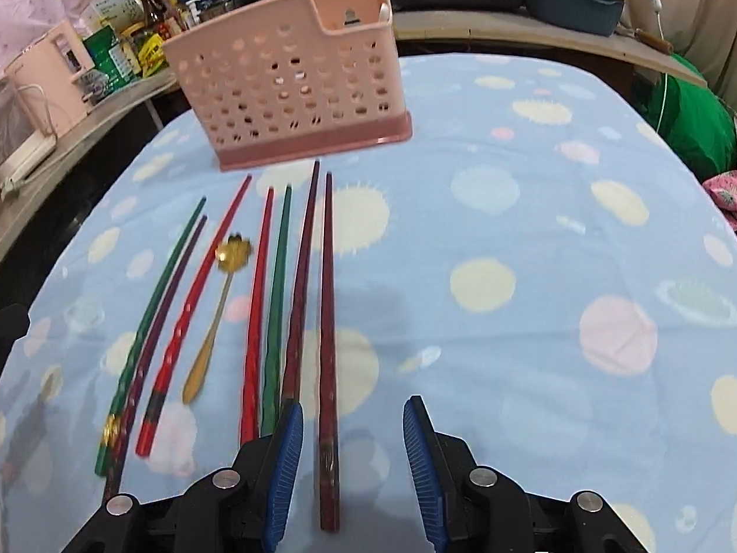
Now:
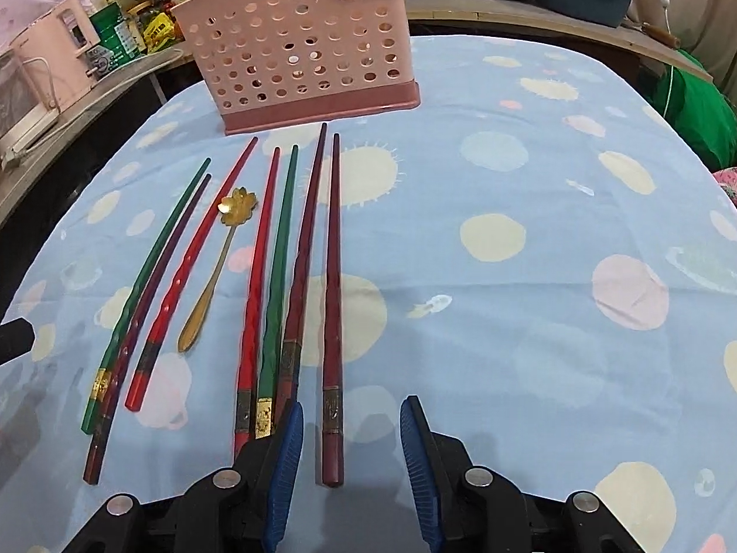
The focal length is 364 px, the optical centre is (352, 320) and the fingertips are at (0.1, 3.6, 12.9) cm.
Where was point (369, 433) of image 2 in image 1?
[362, 483]
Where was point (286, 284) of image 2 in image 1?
[283, 336]
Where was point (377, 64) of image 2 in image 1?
[367, 98]
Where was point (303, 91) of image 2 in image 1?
[294, 128]
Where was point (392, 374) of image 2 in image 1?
[384, 427]
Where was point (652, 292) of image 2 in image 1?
[640, 333]
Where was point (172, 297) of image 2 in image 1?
[174, 347]
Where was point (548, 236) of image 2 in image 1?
[537, 281]
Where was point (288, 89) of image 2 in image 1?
[280, 125]
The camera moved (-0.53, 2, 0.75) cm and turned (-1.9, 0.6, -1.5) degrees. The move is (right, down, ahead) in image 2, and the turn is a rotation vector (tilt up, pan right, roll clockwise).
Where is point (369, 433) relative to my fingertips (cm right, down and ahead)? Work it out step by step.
Match in image 1: (362, 483)
Lens distortion: too large to triangulate
Depth ≈ 13.6 cm
Right of the camera ≈ 0.7 cm
Down from the camera ≈ 4.4 cm
Offset = (right, down, depth) - fingertips = (0.7, 4.4, 13.6) - (0.1, 3.6, 12.9) = (0.6, 0.8, 0.7) cm
Between the fingers? yes
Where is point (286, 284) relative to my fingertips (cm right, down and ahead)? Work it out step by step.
Match in image 1: (283, 336)
Lens distortion: small
Without the rotation = (283, 336) rotated by (1.9, -0.6, 1.5) degrees = (279, 322)
Shift in y = 322 - 284 = 38 px
Pixels from centre = 322 - 320 = 2 px
Depth = (focal length × move down - pixels from centre × move ahead) / shift = (364 × 2 - 2 × 0.75) / 38 = (728 - 1.5) / 38 = 726.5 / 38 = 19.1 cm
Right of the camera = (x - centre x) × depth / focal length = (286 - 352) × 19.1 / 364 = -3.5 cm
Down from the camera = (y - centre y) × depth / focal length = (284 - 320) × 19.1 / 364 = -1.9 cm
Offset = (right, down, depth) - fingertips = (-3.5, -1.9, 19.1) - (0.1, 3.6, 12.9) = (-3.6, -5.5, 6.2) cm
Between the fingers? no
